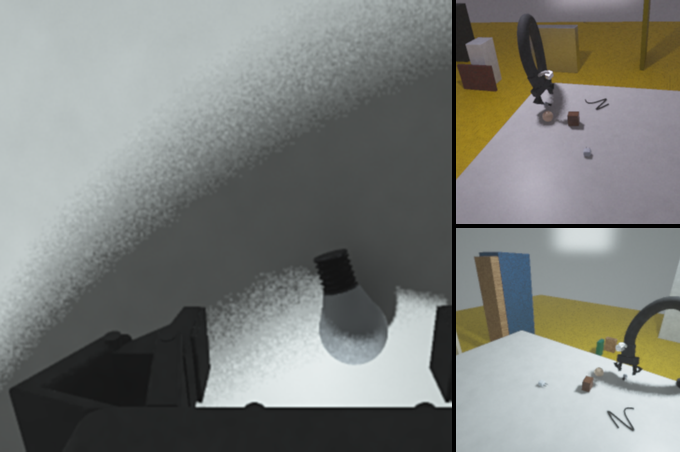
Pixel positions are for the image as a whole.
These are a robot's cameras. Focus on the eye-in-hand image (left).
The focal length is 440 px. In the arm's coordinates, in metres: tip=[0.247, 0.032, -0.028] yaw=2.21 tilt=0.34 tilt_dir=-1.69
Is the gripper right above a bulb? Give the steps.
Bulb: pixel (348, 313)
Where the gripper would land: (328, 317)
Error right in the image ≈ 0.007 m
Error up in the image ≈ 0.002 m
Image right, in the arm's axes = (cos(yaw), sin(yaw)) = (cos(2.21), sin(2.21)) = (-0.597, 0.803)
Image up, in the arm's axes = (-sin(yaw), cos(yaw)) = (-0.803, -0.597)
Move = error right × image right + error up × image up = 0.007 × (-0.597, 0.803) + 0.002 × (-0.803, -0.597) = (-0.006, 0.004) m
Goal = tip + move = (0.247, 0.032) + (-0.006, 0.004) = (0.241, 0.036) m
Length of the move = √((-0.006)² + 0.004²) = 0.007 m
Lined up (within 0.02 m)? 0.007 < 0.02, so yes
